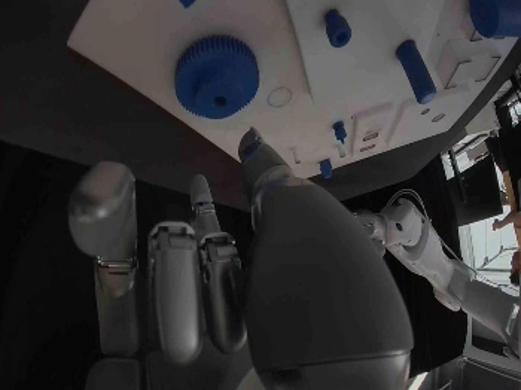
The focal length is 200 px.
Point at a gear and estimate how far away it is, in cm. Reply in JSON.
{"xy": [216, 73], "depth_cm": 11.4}
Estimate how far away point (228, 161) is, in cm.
27.5
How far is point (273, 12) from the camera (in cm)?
9.6
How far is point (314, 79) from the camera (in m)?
0.138
